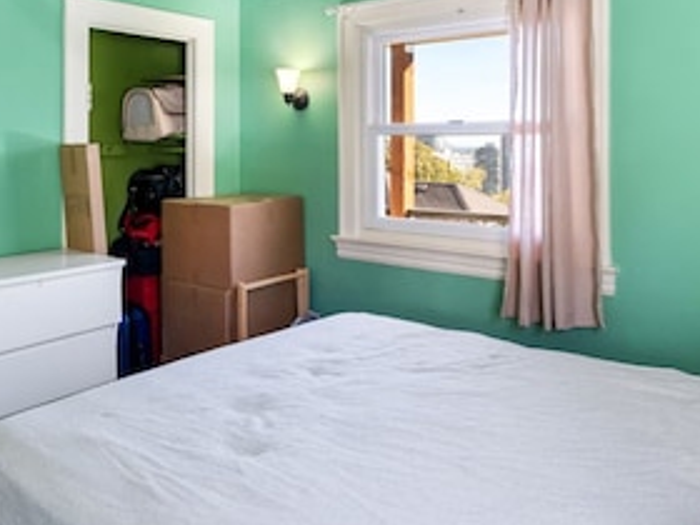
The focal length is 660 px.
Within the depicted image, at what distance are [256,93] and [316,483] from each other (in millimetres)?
2611

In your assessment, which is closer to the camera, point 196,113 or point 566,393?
point 566,393

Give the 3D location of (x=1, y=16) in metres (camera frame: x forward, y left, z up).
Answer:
(2.68, 1.46, 1.04)

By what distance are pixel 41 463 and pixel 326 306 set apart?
2.03 m

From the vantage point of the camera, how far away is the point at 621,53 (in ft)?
7.81

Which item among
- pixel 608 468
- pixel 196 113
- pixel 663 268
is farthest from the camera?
pixel 196 113

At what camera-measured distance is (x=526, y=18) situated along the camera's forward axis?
2511 millimetres

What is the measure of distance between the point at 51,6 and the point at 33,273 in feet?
4.03

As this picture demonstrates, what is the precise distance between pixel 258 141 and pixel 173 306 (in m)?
0.99

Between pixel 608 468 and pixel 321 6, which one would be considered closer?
pixel 608 468

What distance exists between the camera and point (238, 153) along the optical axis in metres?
3.75

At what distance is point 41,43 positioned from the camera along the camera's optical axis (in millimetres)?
2826

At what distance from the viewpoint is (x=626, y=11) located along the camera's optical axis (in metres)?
2.34

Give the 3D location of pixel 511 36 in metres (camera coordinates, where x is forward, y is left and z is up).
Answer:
(2.57, -0.65, 0.92)

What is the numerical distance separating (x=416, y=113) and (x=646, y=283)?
4.26 feet

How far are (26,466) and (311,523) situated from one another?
0.69m

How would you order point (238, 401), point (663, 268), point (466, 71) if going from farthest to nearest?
point (466, 71) → point (663, 268) → point (238, 401)

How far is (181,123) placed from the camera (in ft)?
12.2

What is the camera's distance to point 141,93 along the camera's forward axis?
3.82 m

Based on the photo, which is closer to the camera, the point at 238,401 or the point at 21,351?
the point at 238,401

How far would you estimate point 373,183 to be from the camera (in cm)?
327

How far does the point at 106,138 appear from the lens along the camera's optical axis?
167 inches

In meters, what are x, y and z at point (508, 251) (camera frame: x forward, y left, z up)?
(2.72, -0.65, 0.06)
